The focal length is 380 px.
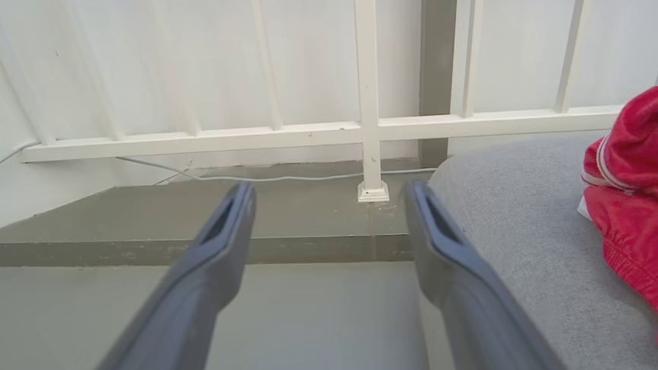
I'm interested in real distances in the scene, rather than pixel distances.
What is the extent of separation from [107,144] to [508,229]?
0.848 meters

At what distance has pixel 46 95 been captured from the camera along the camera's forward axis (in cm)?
85.9

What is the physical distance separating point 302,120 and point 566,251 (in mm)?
820

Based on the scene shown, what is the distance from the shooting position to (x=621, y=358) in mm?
242

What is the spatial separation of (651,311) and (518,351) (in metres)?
0.277

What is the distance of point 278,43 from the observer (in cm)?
94.6

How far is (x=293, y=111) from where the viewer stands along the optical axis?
3.427 feet

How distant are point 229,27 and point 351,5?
31.7 cm

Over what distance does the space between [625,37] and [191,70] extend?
3.400 feet

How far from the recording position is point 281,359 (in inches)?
25.15

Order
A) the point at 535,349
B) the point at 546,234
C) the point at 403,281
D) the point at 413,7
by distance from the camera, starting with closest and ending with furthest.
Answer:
1. the point at 535,349
2. the point at 546,234
3. the point at 403,281
4. the point at 413,7

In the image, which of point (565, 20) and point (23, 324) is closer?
point (23, 324)

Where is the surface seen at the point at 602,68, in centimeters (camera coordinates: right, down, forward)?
(61.4, -26.2, 82.9)

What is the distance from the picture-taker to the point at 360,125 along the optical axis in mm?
793

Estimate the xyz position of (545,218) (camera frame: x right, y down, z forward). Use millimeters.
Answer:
(205, 32, 359)

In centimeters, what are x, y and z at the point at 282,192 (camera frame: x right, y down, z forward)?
(-11.4, 2.0, 93.5)

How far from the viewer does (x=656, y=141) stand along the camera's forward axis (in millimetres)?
255

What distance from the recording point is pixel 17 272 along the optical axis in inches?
34.46

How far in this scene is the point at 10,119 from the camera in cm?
83.1

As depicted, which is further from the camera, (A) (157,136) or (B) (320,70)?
(B) (320,70)

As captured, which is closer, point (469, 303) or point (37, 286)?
point (469, 303)

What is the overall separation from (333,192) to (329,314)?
30.3 cm

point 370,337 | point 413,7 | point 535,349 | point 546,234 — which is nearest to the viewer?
point 535,349
